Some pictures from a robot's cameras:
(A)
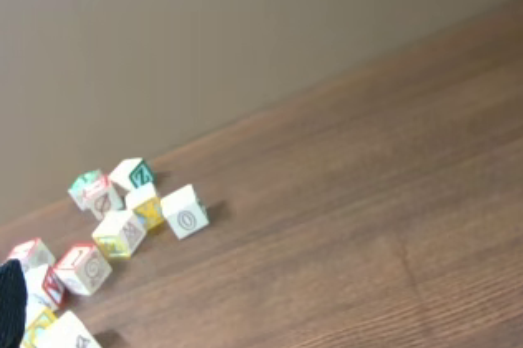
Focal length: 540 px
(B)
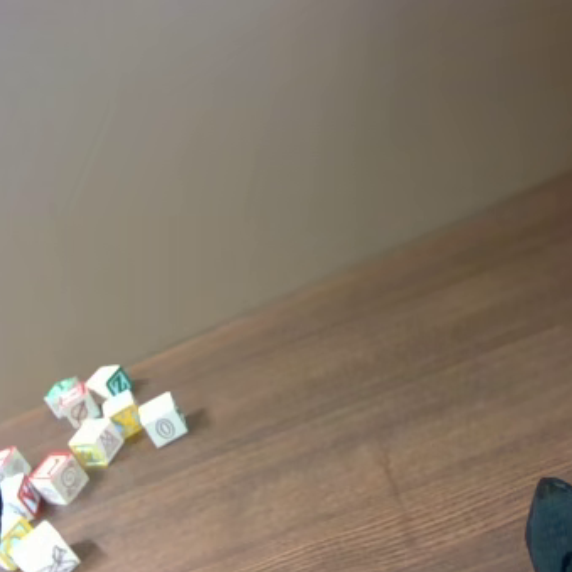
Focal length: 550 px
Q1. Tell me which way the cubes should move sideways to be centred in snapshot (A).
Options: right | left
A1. right

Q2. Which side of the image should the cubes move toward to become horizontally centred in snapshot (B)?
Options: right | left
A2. right

